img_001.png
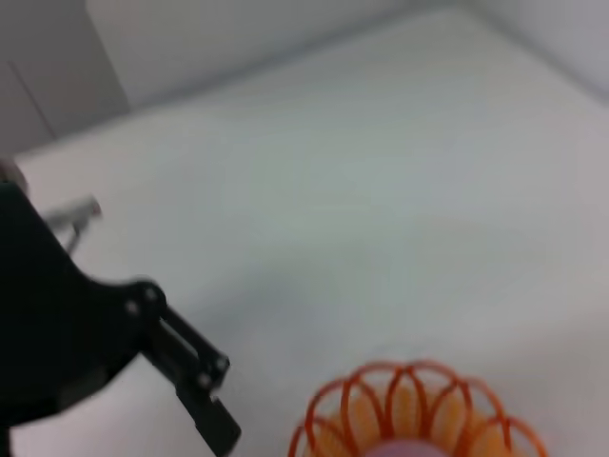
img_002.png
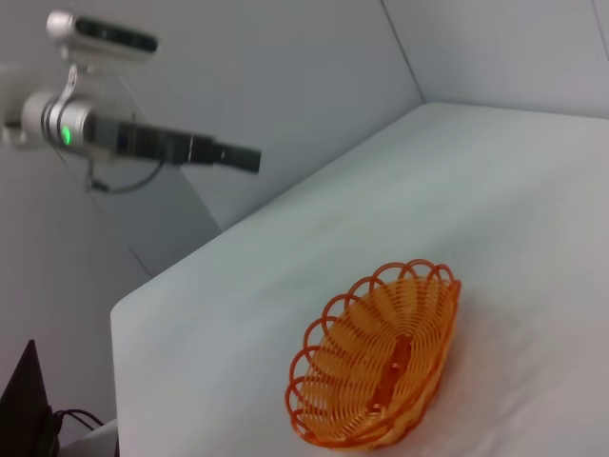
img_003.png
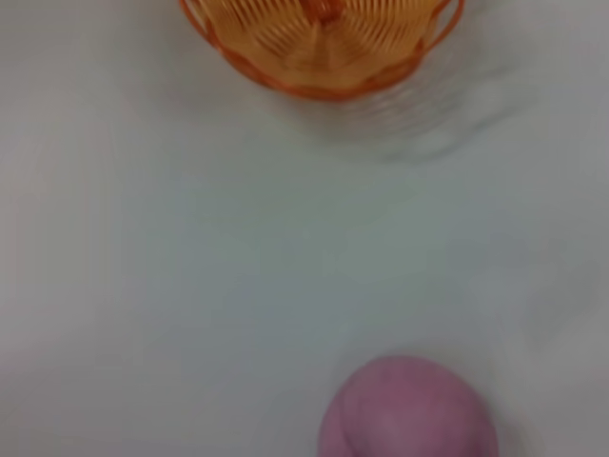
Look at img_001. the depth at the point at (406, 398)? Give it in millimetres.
336
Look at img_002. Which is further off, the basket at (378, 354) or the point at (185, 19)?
point at (185, 19)
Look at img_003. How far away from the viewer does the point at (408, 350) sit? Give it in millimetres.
242
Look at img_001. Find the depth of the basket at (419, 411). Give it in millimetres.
329
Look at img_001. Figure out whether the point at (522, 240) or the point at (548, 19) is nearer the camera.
point at (522, 240)
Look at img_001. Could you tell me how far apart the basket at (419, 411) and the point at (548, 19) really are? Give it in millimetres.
430
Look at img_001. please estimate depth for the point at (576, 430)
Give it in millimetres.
314
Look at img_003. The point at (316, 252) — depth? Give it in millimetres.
252
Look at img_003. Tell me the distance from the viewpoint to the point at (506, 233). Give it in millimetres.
252
